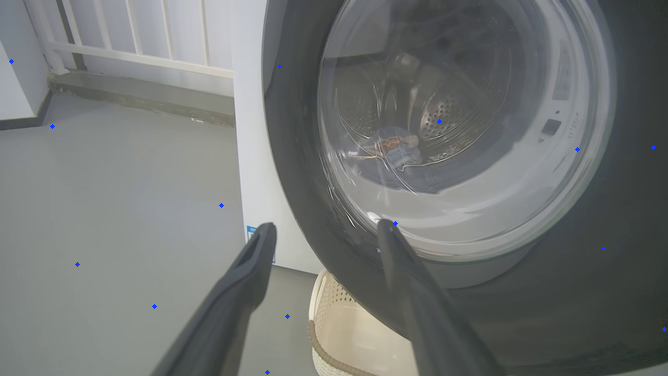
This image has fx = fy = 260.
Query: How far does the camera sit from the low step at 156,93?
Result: 120.2 centimeters
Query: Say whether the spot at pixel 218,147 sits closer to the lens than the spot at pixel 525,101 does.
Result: no
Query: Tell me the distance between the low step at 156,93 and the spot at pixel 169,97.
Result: 8.3 centimeters
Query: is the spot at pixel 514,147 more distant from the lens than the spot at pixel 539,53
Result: yes
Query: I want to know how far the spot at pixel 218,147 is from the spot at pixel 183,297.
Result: 65.7 centimeters
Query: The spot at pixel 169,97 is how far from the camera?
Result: 118.5 centimeters
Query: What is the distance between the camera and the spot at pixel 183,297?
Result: 53.5 centimeters
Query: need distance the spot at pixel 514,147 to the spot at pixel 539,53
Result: 13.8 centimeters
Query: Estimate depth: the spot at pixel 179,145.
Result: 103.2 centimeters
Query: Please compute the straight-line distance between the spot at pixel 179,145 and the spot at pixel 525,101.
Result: 113.5 centimeters
